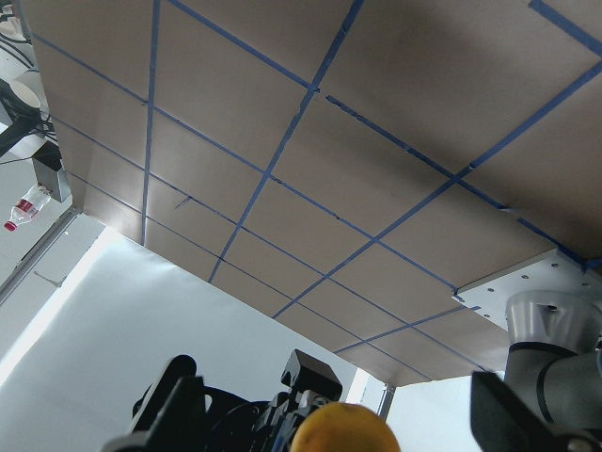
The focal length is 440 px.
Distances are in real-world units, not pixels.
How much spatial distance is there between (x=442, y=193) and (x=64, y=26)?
2.097 ft

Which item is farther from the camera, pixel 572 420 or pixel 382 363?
pixel 382 363

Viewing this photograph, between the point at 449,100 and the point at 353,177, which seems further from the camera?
the point at 353,177

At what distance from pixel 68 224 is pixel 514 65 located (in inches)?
49.61

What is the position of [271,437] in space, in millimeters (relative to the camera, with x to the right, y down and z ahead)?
(-15, 104, 217)

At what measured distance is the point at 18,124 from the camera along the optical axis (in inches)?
43.23

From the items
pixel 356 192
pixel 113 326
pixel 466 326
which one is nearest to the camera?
pixel 356 192

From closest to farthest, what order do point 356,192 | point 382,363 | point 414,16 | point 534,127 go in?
point 414,16 → point 534,127 → point 356,192 → point 382,363

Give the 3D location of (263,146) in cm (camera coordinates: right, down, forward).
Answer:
(-6.5, -13.8, 74.1)

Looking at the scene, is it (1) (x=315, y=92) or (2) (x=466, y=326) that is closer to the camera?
(1) (x=315, y=92)

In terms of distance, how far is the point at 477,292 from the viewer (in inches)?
31.52

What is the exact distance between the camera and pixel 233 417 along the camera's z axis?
0.865ft

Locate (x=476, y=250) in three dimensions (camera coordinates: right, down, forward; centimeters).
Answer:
(29.6, 4.0, 74.4)

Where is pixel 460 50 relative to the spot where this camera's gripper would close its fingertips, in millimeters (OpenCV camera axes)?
(159, -250, 313)

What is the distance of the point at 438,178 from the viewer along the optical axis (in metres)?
0.642

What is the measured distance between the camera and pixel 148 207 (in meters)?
1.116

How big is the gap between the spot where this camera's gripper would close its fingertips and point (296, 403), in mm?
87

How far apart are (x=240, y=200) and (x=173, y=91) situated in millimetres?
272

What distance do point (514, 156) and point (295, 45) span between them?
312mm

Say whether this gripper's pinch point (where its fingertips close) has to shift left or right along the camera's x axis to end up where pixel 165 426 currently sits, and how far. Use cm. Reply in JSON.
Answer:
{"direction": "left", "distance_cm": 4.8}

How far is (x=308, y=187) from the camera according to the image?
2.580 ft

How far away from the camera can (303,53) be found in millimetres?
557

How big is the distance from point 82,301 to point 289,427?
7.512ft

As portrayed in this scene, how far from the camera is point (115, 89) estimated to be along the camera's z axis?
76.3cm

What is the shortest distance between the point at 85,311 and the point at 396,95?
210.0cm

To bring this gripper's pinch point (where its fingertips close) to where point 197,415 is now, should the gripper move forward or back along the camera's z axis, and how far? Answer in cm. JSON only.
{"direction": "back", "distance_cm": 2.6}

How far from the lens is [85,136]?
93.5 centimetres
